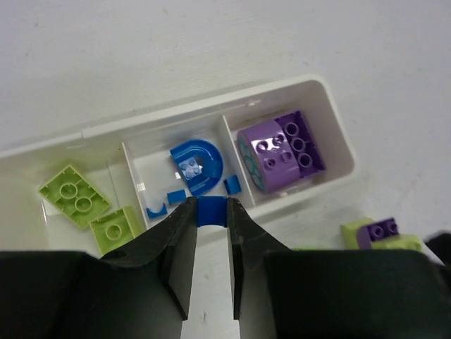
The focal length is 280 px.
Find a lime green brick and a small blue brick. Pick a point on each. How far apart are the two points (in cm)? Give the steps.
Lime green brick: pixel (68, 191), depth ~ 22.3 cm
Small blue brick: pixel (230, 183), depth ~ 24.8 cm
Offset in the image plane ~ 13.3 cm
Depth offset = 24.8 - 22.3 = 2.5 cm
Total distance = sqrt(offset in the image plane**2 + depth offset**2) = sqrt(13.3**2 + 2.5**2) = 13.5 cm
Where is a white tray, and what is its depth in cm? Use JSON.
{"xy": [116, 162], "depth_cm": 25.2}
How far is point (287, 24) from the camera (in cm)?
31.4
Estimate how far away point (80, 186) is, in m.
0.23
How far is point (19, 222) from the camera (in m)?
0.21
